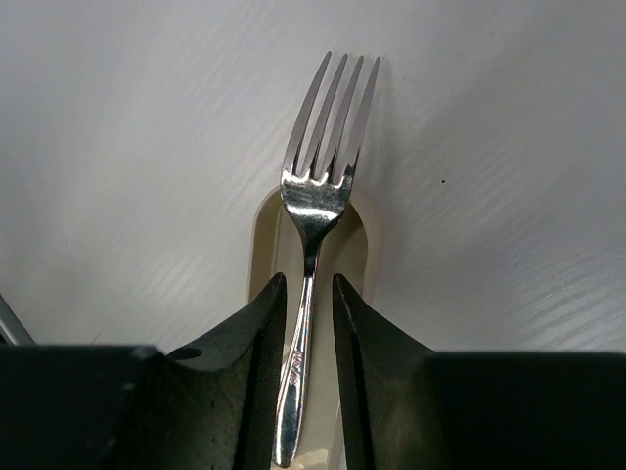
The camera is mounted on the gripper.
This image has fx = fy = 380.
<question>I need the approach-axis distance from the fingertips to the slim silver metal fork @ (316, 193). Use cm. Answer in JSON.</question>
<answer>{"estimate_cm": 1.3}</answer>
